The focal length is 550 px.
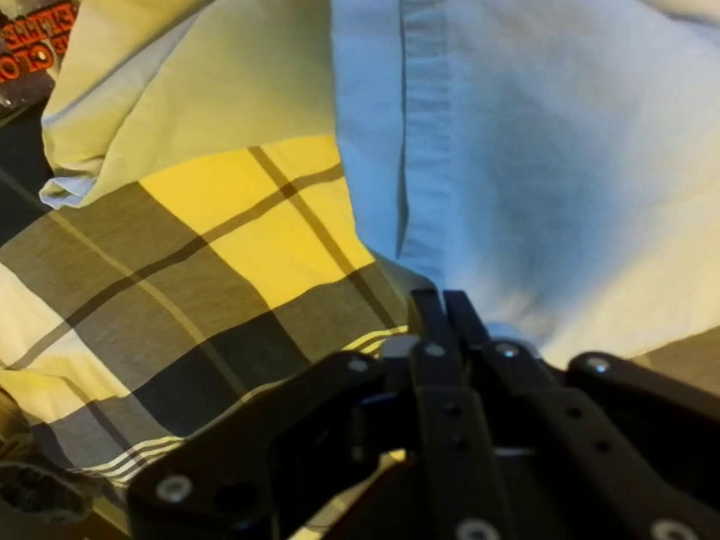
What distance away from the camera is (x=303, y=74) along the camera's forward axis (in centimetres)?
32.5

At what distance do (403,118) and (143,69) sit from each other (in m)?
0.198

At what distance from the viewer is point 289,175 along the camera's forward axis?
1.216ft

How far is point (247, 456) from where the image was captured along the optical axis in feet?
0.300

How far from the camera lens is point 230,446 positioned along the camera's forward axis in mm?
93

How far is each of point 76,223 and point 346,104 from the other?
0.963 feet

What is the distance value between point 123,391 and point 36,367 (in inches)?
3.05

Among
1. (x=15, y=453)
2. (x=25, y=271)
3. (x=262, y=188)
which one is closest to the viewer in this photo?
(x=262, y=188)

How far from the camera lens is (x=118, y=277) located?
1.412 ft

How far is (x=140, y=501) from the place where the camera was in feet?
0.260

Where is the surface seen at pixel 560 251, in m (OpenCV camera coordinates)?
(0.068, -0.006, 0.191)

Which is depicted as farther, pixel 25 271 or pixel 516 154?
pixel 25 271

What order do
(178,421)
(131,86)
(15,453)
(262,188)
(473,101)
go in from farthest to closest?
(15,453) > (178,421) > (262,188) > (131,86) > (473,101)

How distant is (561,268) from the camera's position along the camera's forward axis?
19.0 centimetres

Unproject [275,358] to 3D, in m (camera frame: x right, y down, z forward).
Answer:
(-0.072, 0.075, 0.465)

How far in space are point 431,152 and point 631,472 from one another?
5.07 inches

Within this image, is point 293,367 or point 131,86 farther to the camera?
point 293,367

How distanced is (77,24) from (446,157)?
0.244 m

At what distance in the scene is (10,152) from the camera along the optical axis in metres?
0.368

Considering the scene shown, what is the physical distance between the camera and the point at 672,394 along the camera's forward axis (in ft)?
0.368

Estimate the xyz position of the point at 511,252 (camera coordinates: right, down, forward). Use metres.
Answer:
(0.052, -0.006, 0.192)

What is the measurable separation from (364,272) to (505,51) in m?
0.239
